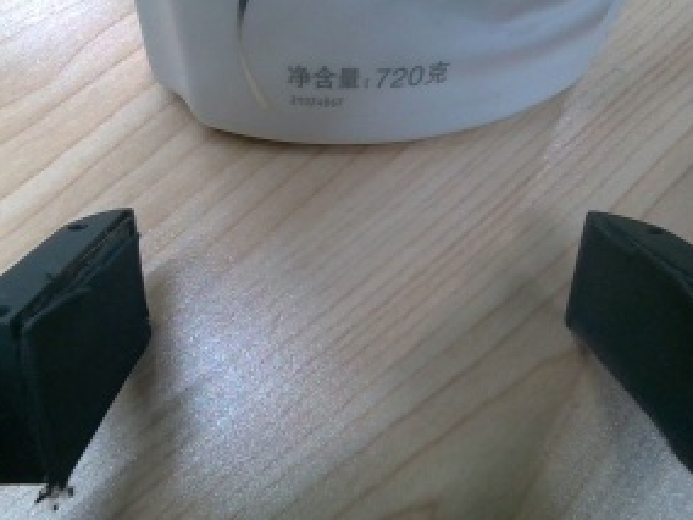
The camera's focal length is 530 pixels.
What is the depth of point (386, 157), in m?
0.117
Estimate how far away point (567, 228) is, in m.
0.111
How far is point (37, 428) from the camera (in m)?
0.063
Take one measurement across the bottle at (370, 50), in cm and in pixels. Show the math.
Actual span ≈ 9.5 cm
Edge pixels: (147, 50), (599, 50)
Span in pixels = 599 − 147 = 452 px
